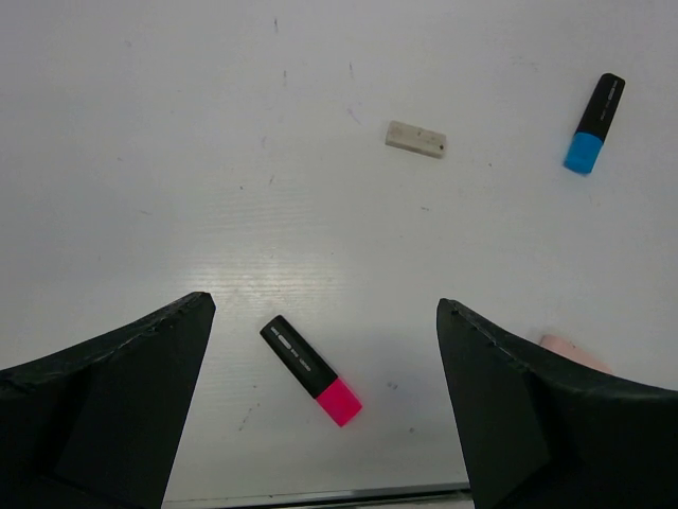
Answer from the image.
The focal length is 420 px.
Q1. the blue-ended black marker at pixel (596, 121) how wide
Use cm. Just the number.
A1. 2.6

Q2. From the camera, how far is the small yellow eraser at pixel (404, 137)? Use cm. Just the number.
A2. 38.2

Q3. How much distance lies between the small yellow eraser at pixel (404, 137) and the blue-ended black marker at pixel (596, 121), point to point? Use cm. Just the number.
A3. 18.3

